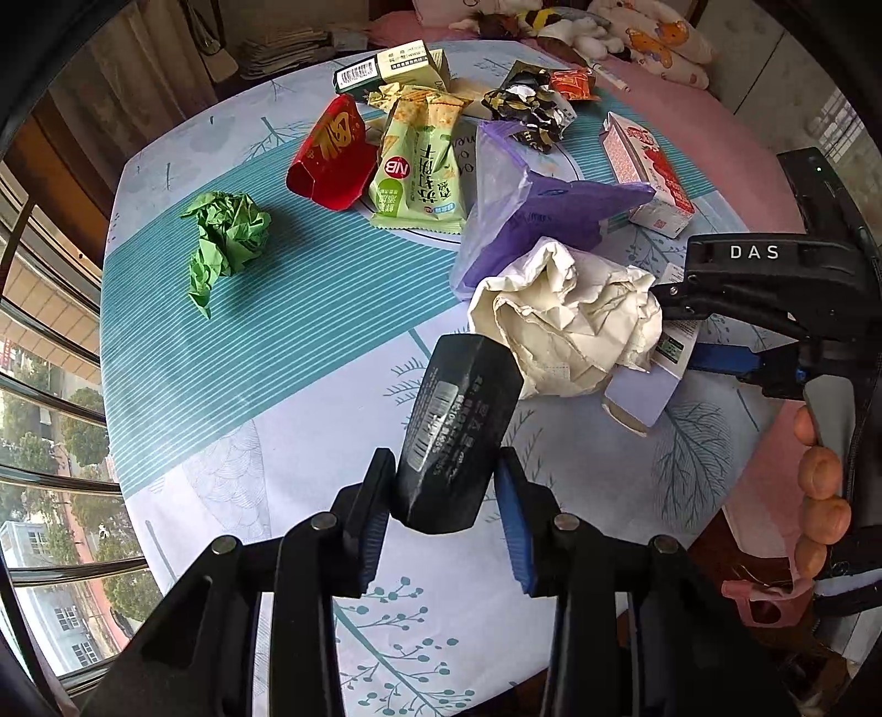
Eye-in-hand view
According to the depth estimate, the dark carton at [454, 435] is 4.1 inches from the camera.
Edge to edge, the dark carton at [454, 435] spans 1.3 inches.
